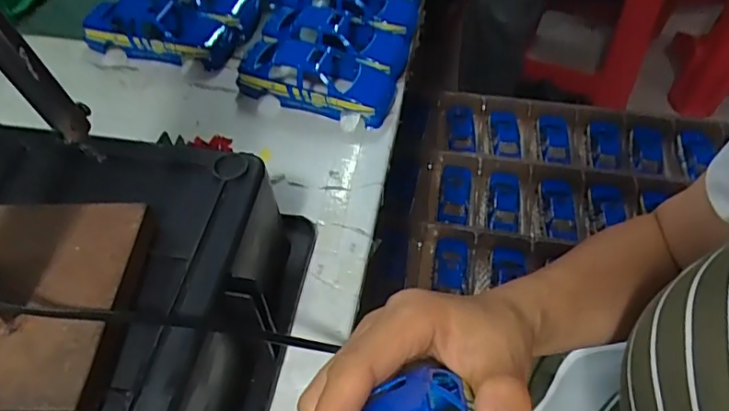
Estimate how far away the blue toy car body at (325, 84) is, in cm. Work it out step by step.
Opposite edges: (241, 61), (394, 100)
Physical span ≈ 13.4 cm
Apparent span = sqrt((394 - 241)^2 + (100 - 61)^2) = 158 px
Focal length ≈ 550 px
Distance from the camera = focal length * physical span / apparent span = 550 * 13.4 / 158 = 46.6 cm
